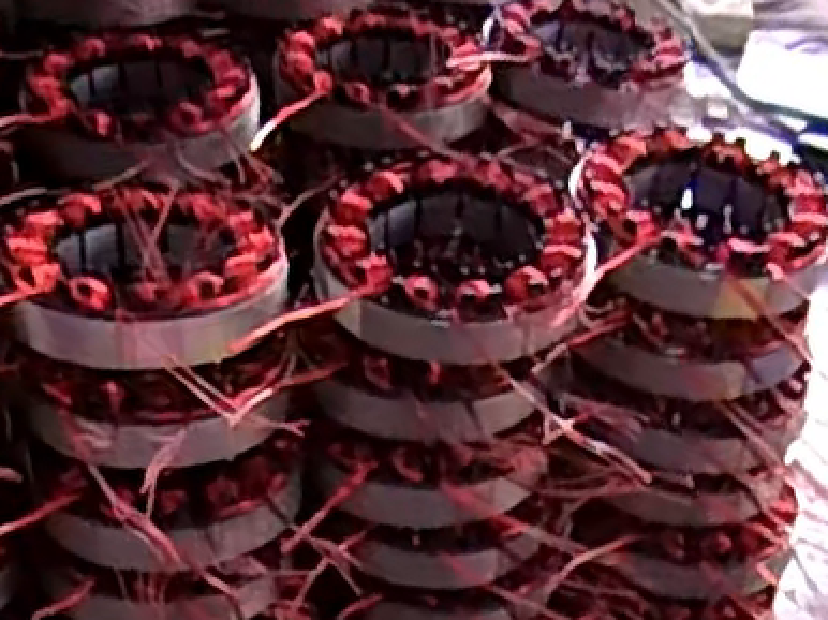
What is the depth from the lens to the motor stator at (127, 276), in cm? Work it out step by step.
Opposite edges: (0, 269), (289, 269)
True size across the view ≈ 8.9 cm
Size in the image = 289 - 0 = 289 px
Focal length ≈ 1320 px
Distance from the camera = focal length · true size / size in the image = 1320 · 8.9 / 289 = 40.7 cm
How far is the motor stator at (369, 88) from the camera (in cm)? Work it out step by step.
Opposite edges: (274, 79), (492, 79)
True size across the view ≈ 9.0 cm
Size in the image = 492 - 274 = 218 px
Distance from the camera = focal length · true size / size in the image = 1320 · 9.0 / 218 = 54.5 cm
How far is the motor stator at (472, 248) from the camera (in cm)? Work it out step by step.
Opposite edges: (314, 260), (596, 260)
True size across the view ≈ 9.1 cm
Size in the image = 596 - 314 = 282 px
Distance from the camera = focal length · true size / size in the image = 1320 · 9.1 / 282 = 42.6 cm
